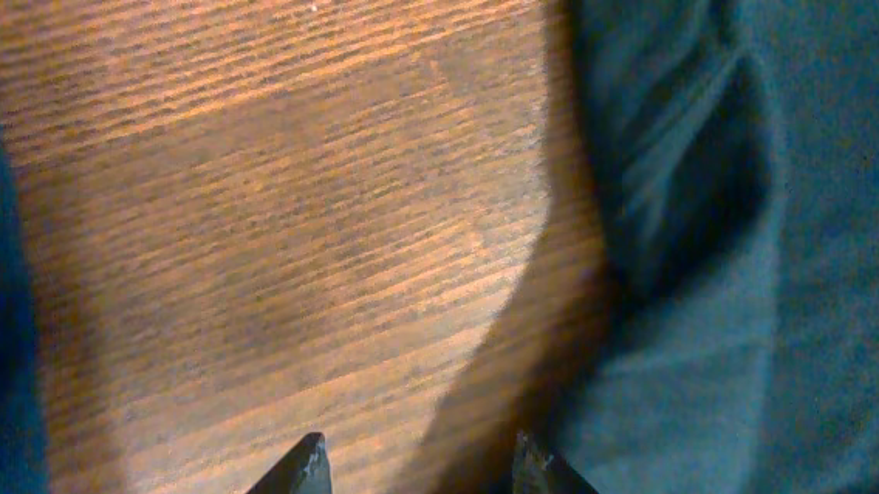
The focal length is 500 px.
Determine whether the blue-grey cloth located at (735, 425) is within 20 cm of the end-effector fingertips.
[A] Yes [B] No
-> A
